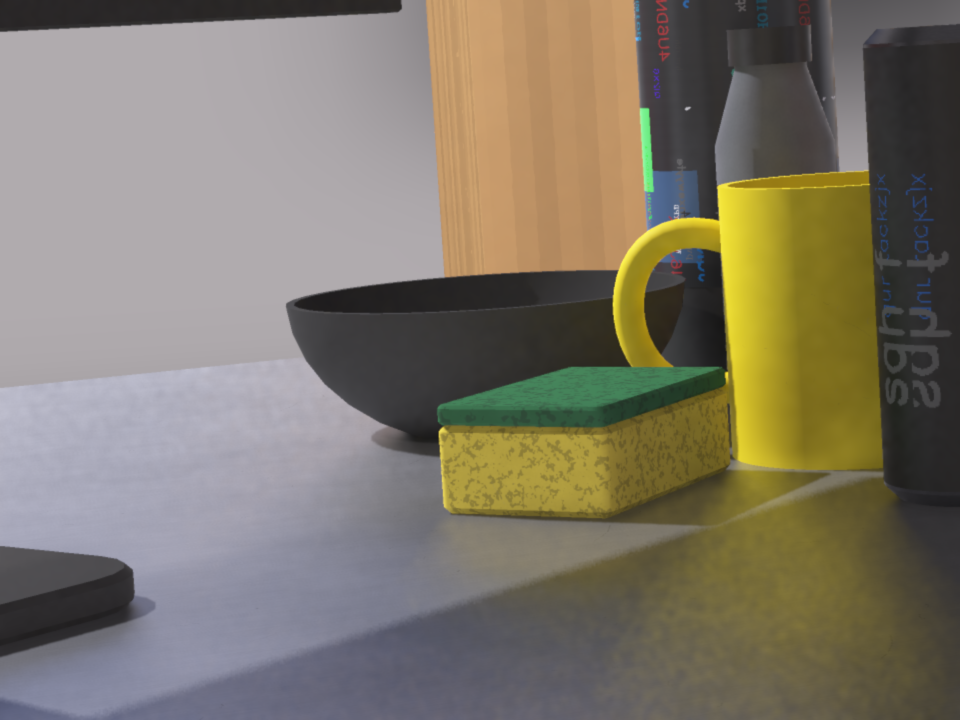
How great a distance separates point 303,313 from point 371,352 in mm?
35

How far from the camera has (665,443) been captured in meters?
0.803

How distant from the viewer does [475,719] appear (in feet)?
1.813

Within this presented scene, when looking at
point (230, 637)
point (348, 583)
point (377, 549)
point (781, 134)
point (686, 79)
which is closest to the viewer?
point (230, 637)

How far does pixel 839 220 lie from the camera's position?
2.698 ft

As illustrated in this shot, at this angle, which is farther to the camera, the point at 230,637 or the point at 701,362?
the point at 701,362

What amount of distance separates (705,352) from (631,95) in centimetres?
233.5

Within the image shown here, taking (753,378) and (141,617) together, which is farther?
(753,378)

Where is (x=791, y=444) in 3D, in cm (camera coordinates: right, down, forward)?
(9.7, 2.6, 83.8)

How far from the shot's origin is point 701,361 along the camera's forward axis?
103.4 centimetres

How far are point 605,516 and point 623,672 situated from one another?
7.50 inches

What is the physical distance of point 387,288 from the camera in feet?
3.386

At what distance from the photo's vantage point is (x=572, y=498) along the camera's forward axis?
777 millimetres

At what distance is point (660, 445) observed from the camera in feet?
2.626

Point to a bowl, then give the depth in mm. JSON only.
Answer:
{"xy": [466, 344], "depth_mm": 907}

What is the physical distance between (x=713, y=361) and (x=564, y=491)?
264 millimetres

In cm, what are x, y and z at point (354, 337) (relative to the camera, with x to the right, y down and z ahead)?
(-4.3, -0.8, 92.2)

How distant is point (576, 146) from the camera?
3.324m
